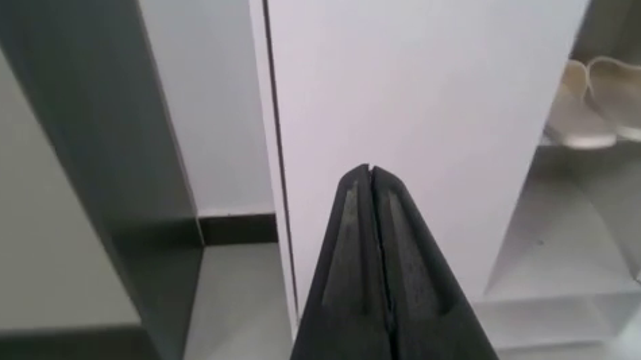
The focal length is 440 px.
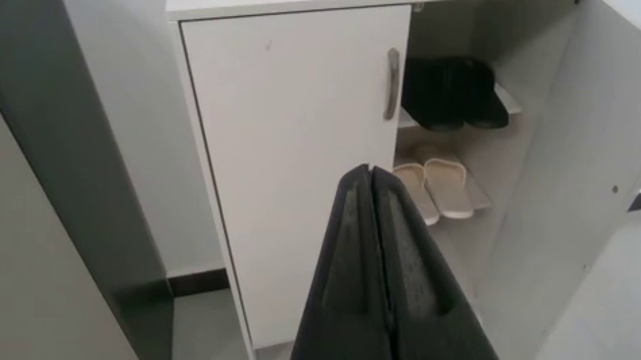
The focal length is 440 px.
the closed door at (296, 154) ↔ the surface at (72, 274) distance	34.3 cm
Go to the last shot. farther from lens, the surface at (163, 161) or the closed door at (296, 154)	the surface at (163, 161)
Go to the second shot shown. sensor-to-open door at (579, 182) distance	59.6 cm
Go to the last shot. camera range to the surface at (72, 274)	60.1 cm
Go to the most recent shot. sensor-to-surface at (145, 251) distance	86.6 cm
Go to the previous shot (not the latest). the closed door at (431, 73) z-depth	35.8 cm
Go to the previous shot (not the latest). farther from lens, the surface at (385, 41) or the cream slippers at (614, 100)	the cream slippers at (614, 100)
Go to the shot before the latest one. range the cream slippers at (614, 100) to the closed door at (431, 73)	30.9 cm
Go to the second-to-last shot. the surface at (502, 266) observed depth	60.9 cm
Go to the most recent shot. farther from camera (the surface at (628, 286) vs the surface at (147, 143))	the surface at (628, 286)
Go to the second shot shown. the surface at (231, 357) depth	95.3 cm
